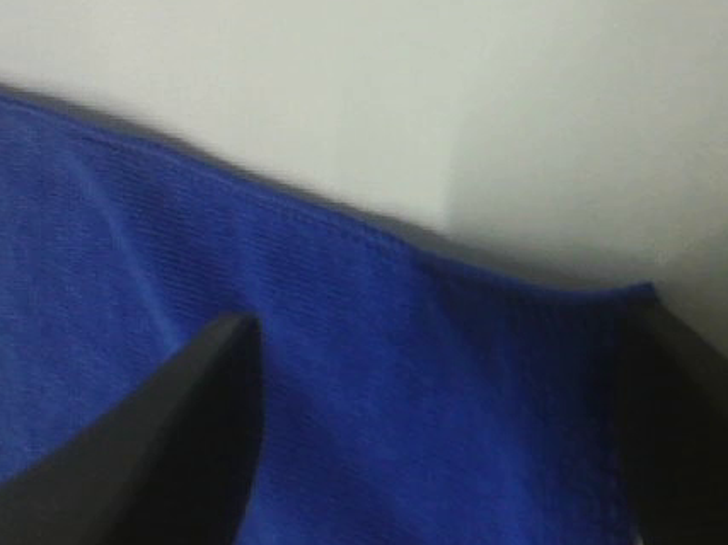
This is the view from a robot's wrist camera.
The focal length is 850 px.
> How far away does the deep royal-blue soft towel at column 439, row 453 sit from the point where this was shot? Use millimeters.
140 millimeters
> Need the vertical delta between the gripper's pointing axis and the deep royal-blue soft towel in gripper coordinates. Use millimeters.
Down: 24 millimeters
